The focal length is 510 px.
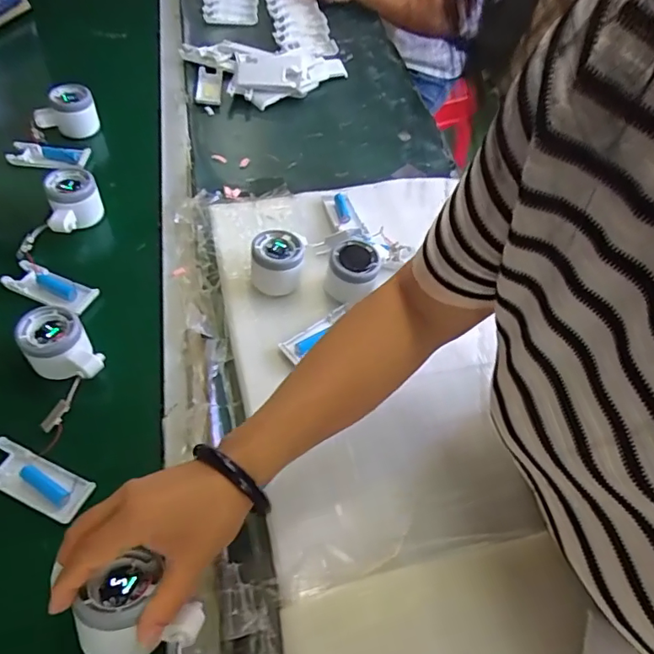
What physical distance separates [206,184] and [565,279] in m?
0.565

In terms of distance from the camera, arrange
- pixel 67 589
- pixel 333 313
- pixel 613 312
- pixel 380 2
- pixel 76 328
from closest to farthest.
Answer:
pixel 613 312 → pixel 67 589 → pixel 76 328 → pixel 333 313 → pixel 380 2

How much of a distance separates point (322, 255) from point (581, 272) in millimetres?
409

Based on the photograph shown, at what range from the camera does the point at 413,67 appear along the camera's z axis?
1312 mm

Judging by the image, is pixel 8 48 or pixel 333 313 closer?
pixel 333 313

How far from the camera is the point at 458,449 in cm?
50.2

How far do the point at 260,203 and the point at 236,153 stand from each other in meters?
0.130

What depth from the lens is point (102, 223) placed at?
66.8 cm

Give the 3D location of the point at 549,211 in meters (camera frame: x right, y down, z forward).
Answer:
(0.109, -0.056, 0.257)

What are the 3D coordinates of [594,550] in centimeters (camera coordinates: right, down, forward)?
(15.3, 12.9, 29.0)

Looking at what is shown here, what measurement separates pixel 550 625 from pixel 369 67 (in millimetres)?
915

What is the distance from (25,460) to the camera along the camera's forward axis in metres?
0.451

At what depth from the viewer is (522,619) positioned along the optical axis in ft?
1.362

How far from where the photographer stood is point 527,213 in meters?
0.268

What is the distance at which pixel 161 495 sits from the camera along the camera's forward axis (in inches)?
12.16

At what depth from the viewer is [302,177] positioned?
2.497 feet

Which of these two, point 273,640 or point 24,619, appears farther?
point 24,619

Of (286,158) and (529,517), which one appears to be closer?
(529,517)

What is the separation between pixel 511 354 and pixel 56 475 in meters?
0.395

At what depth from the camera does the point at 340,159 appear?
80.2cm

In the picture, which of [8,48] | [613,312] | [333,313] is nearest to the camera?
[613,312]

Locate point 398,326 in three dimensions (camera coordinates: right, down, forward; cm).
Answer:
(5.6, 0.1, 40.8)

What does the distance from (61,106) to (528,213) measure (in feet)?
2.388
